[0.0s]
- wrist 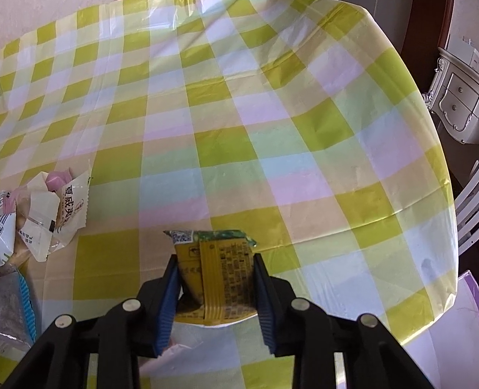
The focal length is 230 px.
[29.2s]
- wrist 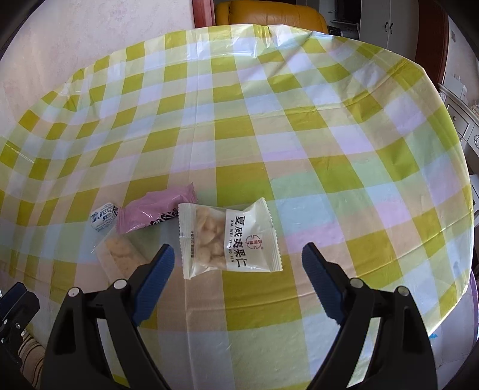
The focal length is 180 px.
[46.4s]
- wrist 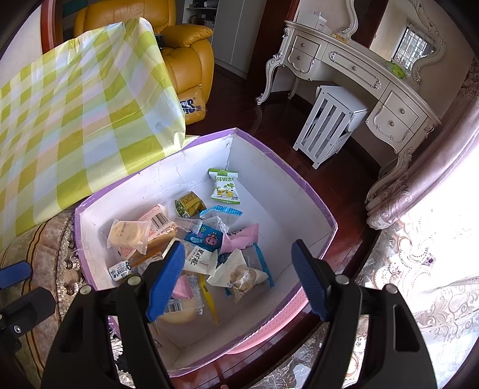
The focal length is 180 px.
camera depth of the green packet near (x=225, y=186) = 34.4 centimeters.
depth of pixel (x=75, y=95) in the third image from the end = 30.9 centimeters.
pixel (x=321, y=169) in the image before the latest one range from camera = 20.0 centimeters.
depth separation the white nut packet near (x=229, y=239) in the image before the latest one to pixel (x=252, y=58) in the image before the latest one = 21.1 centimeters.
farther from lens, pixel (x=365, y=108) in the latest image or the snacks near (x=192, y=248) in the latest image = Pixel (x=365, y=108) in the latest image.
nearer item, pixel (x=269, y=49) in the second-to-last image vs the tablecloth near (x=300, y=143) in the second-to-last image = The tablecloth near (x=300, y=143) in the second-to-last image.
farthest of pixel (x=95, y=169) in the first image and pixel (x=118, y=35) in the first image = Pixel (x=118, y=35) in the first image.
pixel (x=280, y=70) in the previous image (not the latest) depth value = 31.5 centimeters.
